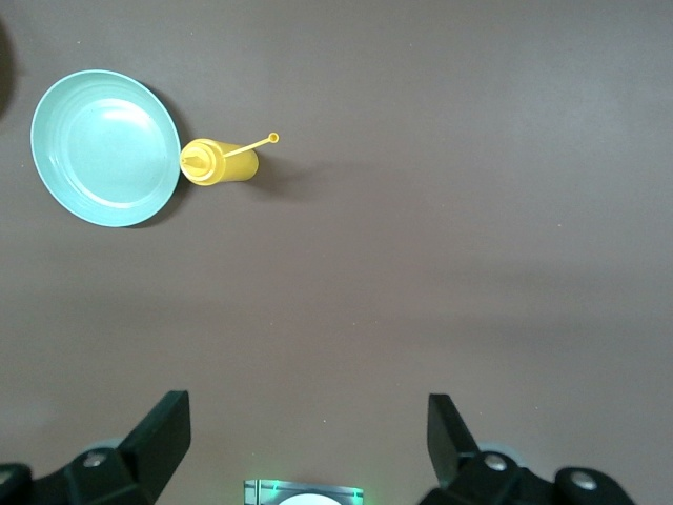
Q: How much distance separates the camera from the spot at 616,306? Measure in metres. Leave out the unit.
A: 0.577
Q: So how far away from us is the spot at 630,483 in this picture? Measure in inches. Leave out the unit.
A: 25.3
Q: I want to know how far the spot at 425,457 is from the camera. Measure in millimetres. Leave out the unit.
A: 646
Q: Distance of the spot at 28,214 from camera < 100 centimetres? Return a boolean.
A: true
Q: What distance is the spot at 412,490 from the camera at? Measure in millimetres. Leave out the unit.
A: 661
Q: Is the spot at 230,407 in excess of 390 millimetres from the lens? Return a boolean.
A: true
